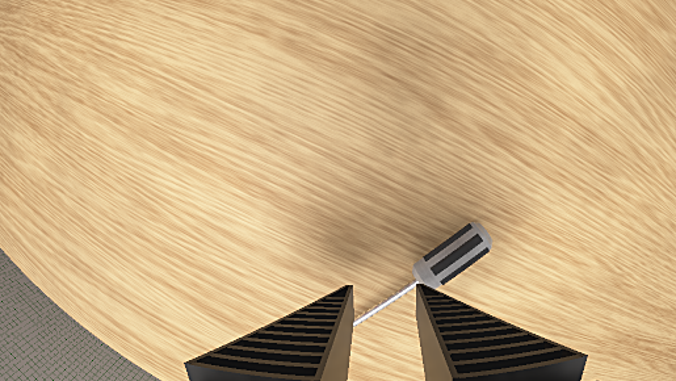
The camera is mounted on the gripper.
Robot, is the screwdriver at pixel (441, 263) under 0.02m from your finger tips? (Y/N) N
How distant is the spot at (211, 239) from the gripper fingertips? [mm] ~112mm
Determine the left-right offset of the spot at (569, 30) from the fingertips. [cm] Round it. Right 12cm
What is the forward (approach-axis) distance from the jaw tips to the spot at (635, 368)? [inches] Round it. ~2in
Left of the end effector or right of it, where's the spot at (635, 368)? Right
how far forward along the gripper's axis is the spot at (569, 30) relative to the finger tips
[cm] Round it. ~4cm
